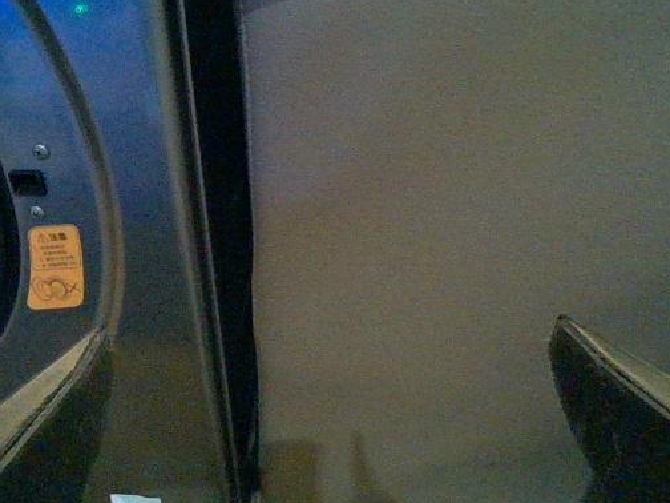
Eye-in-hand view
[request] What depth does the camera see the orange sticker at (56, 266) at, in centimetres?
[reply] Roughly 31 centimetres.
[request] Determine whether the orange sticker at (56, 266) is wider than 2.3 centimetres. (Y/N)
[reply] Y.
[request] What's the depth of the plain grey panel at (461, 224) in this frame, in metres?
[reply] Roughly 0.30 metres.
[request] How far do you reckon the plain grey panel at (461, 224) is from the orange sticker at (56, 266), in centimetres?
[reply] Roughly 24 centimetres.
